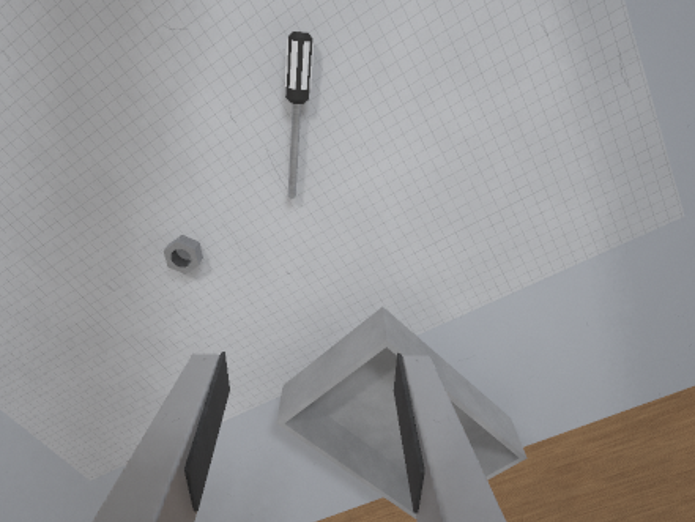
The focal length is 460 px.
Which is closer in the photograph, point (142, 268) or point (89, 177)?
point (89, 177)

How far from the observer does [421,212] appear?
0.357 metres

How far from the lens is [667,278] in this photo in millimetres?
386

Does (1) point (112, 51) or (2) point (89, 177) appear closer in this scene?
(1) point (112, 51)

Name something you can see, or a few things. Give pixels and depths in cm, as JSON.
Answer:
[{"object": "screwdriver", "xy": [297, 92], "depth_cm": 29.8}, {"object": "tray", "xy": [369, 410], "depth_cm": 45.4}, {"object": "nut", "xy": [180, 262], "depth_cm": 36.9}]

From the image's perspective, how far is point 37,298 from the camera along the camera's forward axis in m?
0.394

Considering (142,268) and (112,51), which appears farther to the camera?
(142,268)

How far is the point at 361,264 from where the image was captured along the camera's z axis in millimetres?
378

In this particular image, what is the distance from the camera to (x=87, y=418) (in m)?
0.465

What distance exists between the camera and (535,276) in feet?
1.261

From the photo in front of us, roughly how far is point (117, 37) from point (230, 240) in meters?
0.161

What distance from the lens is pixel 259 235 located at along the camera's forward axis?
0.366m

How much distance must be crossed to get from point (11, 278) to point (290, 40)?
315mm

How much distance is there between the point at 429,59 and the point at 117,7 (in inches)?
8.13

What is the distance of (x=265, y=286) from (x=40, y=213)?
189 millimetres

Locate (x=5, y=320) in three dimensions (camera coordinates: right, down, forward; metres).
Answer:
(-0.314, 0.055, 0.406)

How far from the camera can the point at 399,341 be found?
1.229ft

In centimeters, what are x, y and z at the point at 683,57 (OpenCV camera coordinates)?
(22.0, -13.3, 30.6)
